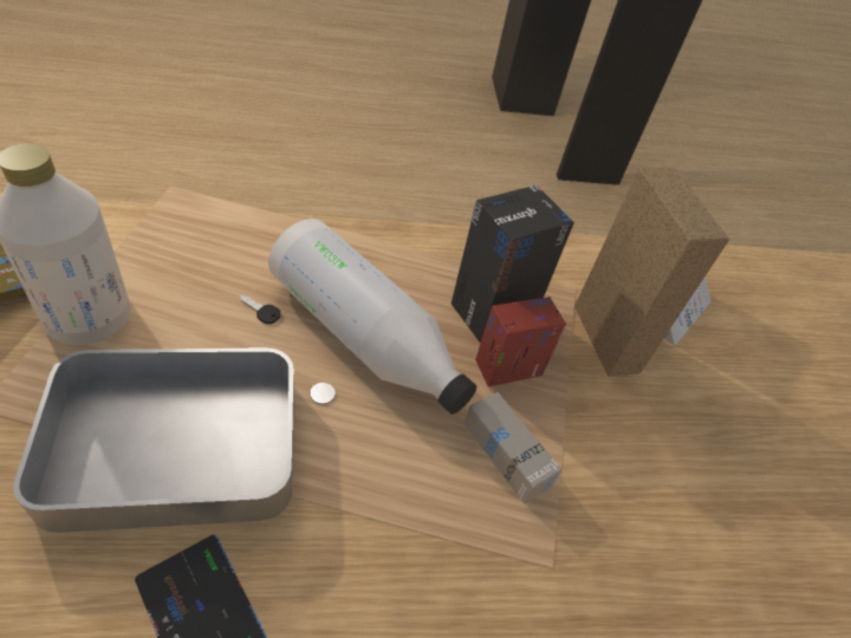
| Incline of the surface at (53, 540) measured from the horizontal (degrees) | 0 |
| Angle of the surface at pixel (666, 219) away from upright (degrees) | 1 |
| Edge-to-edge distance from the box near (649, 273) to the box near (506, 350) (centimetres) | 6 |
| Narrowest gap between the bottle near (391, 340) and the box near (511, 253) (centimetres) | 5 |
